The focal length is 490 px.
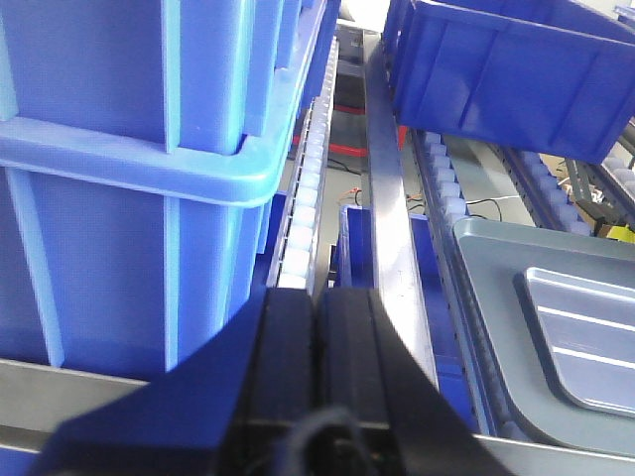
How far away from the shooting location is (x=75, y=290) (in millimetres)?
264

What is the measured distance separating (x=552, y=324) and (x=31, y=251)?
379 mm

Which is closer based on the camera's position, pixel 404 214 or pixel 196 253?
pixel 196 253

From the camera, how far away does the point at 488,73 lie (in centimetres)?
63.6

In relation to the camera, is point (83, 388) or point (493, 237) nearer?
point (83, 388)

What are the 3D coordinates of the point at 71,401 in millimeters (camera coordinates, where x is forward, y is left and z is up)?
(303, 143, -114)

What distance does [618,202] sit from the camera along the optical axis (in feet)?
2.191

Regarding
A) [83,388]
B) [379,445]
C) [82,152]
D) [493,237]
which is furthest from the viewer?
[493,237]

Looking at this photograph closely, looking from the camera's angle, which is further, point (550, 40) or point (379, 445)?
point (550, 40)

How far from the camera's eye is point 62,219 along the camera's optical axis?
232 millimetres

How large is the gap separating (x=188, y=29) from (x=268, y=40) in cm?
5.1

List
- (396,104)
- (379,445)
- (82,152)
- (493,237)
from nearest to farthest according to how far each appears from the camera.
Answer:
(379,445) → (82,152) → (493,237) → (396,104)

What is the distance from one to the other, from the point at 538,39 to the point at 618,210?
10.05 inches

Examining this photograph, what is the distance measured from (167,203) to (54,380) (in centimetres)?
15.6

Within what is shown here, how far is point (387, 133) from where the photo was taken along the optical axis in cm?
66.1

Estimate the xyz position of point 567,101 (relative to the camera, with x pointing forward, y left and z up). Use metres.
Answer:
(0.650, -0.344, 0.150)

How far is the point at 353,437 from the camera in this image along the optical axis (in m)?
0.071

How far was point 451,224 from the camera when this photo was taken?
519mm

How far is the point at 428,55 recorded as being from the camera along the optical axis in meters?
0.633

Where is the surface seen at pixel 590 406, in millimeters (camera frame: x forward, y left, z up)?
(330, -191, -128)

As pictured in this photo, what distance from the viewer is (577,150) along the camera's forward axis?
69.8 centimetres

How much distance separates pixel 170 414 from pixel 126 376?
0.264 meters

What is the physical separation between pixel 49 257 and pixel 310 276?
213 mm
